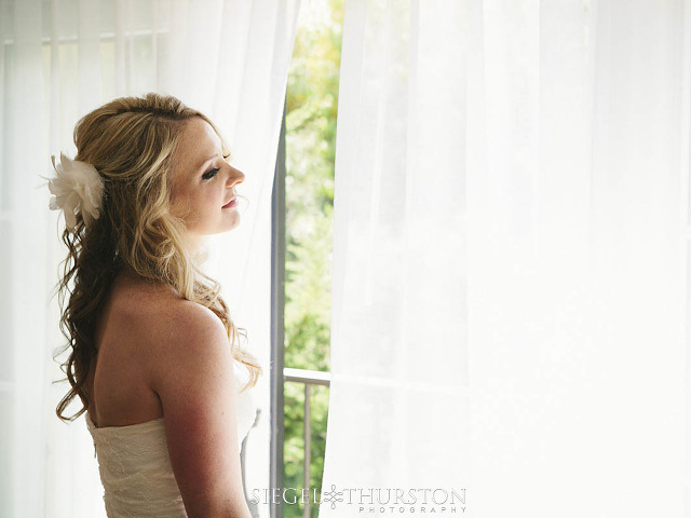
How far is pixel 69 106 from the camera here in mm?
2280

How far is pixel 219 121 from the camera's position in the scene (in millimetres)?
1944

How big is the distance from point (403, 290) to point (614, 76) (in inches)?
29.6

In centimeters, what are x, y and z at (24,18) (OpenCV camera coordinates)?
(-121, -90, 235)

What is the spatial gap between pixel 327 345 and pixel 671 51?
5.81 meters

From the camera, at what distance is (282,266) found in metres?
2.19

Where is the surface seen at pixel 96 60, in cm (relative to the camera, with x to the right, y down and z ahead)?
(-89, -71, 222)

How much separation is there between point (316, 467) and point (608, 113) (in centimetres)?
628

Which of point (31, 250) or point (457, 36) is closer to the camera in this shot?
point (457, 36)

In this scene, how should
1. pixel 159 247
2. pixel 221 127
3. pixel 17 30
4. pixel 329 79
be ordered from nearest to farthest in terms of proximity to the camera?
pixel 159 247 → pixel 221 127 → pixel 17 30 → pixel 329 79

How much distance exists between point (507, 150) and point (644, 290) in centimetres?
48

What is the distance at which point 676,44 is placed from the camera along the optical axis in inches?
55.5

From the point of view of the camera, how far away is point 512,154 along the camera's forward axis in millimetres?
1579

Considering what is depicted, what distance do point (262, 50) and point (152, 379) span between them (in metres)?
1.09

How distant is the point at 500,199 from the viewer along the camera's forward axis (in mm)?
1583

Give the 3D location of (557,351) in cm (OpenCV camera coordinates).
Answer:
(53, 23, 153)

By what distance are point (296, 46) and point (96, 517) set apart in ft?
17.3

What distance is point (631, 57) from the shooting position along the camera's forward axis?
145cm

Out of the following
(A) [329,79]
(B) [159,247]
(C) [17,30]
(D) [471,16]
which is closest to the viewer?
(B) [159,247]

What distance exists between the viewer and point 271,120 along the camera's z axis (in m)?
1.89

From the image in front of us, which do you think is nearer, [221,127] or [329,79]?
[221,127]

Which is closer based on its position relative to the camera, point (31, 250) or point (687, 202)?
point (687, 202)

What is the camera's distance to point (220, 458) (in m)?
1.19
